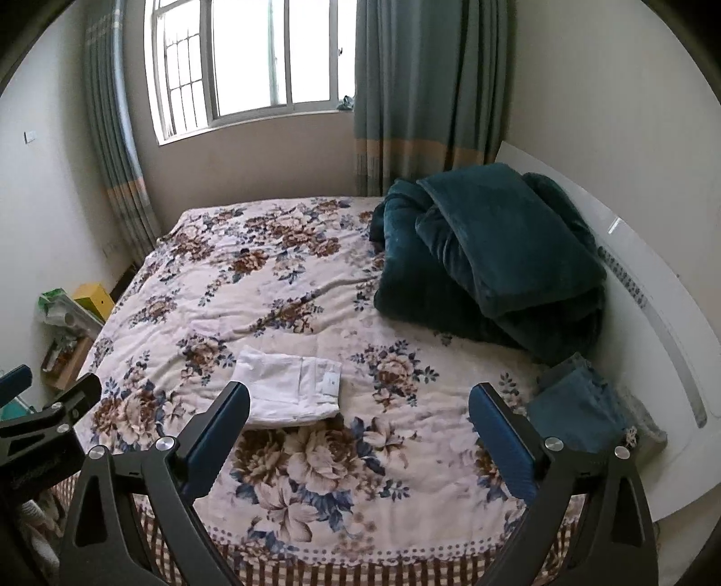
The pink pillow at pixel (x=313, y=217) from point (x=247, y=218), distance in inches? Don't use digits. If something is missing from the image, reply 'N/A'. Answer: N/A
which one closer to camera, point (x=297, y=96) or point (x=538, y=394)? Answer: Point (x=538, y=394).
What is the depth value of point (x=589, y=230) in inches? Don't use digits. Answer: Twenty-nine inches.
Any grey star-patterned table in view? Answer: No.
